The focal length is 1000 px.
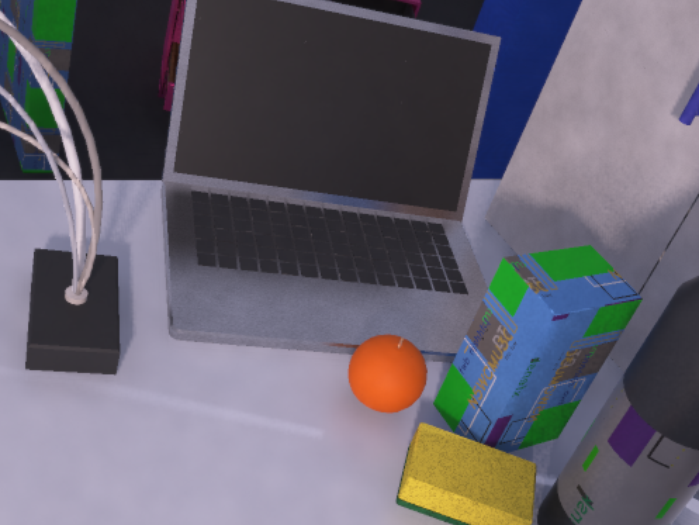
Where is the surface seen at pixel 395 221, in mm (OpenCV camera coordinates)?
(48, -42, 1026)

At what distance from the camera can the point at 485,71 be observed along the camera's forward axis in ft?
3.37

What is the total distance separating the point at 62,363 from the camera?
0.75 meters

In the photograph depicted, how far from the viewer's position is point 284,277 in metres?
0.91

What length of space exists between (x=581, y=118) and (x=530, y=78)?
1.91 metres

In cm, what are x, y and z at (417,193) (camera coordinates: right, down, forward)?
(7.1, -7.2, 104.2)

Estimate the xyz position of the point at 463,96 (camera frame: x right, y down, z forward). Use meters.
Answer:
(0.117, -0.171, 1.028)

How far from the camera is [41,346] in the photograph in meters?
0.74

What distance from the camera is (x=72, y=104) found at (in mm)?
656

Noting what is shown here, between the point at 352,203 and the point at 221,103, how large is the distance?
0.17m

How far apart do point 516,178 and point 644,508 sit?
0.45 m

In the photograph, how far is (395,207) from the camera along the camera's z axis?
1040 millimetres

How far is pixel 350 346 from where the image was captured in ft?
2.82

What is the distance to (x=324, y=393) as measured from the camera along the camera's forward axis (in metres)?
0.82

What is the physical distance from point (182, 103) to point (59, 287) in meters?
0.25

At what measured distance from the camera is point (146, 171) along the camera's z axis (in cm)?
255.4
